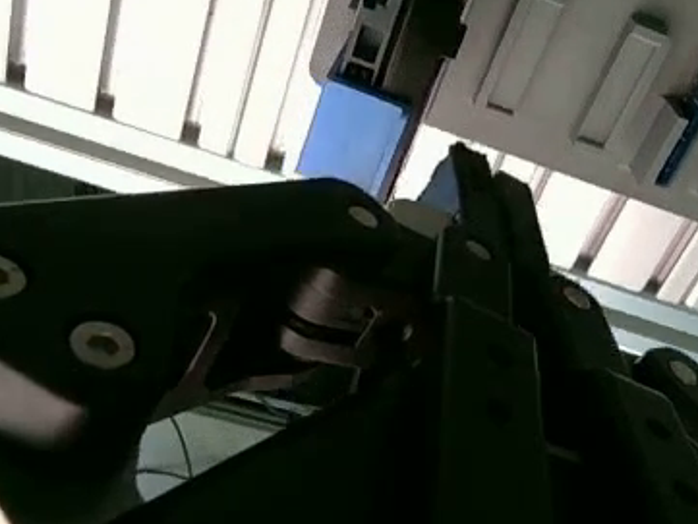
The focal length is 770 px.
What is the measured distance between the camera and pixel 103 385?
0.07 meters

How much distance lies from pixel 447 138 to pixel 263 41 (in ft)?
0.30

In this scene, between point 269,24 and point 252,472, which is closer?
point 252,472

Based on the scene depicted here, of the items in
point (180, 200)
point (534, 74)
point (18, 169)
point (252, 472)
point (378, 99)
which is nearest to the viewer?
point (252, 472)

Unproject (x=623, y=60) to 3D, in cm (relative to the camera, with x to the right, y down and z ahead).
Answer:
(11.2, -8.2, 30.2)

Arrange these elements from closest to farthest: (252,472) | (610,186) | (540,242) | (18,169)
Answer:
(252,472) < (540,242) < (610,186) < (18,169)

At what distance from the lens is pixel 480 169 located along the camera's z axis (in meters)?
0.16

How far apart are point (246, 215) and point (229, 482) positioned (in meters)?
0.04

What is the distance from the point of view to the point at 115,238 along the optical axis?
9.0cm

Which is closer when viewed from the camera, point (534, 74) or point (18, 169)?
point (534, 74)

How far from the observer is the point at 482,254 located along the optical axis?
0.12 metres

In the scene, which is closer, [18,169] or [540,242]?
[540,242]

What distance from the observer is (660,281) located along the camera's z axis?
1.229 ft

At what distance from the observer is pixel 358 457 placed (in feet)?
0.26

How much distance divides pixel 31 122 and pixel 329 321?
0.30 metres

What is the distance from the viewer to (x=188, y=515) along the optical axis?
2.63 inches

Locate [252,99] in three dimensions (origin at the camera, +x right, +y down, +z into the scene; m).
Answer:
(-0.042, -0.073, 0.347)

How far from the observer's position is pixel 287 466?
7.5 centimetres

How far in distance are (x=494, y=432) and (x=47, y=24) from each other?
0.32 metres

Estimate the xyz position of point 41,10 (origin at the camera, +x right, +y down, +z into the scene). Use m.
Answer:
(-0.130, -0.107, 0.336)

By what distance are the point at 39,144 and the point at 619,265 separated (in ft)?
0.93

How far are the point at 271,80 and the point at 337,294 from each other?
25.0 centimetres

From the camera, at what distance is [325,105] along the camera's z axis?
0.585 ft
